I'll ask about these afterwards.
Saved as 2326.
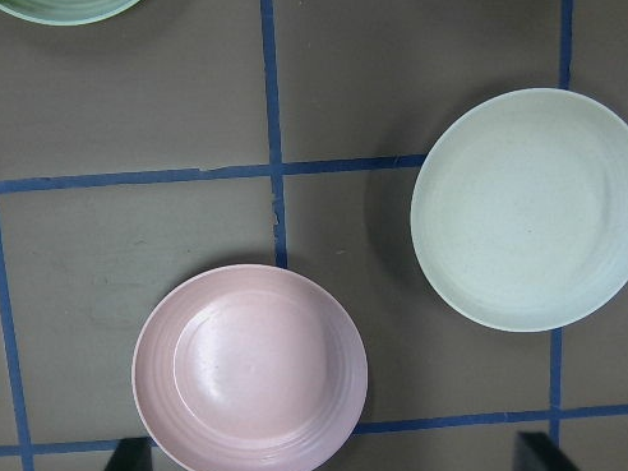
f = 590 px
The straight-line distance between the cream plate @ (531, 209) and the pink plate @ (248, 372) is 29 cm.
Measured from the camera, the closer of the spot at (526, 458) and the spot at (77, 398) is the spot at (526, 458).
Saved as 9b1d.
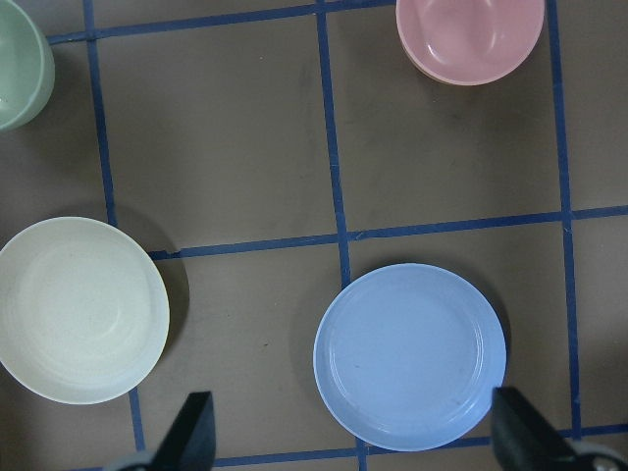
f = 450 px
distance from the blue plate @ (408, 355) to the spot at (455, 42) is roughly 33 cm
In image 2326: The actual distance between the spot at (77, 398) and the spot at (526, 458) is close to 47 cm.
